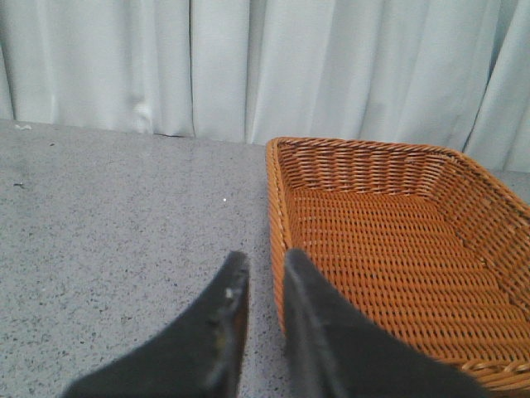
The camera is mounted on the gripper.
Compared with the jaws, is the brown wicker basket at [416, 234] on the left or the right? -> Right
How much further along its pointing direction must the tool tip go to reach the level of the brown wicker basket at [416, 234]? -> About 28.1 centimeters
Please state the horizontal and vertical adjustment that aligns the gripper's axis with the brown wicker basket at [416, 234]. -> Right 16.2 centimeters and down 12.8 centimeters
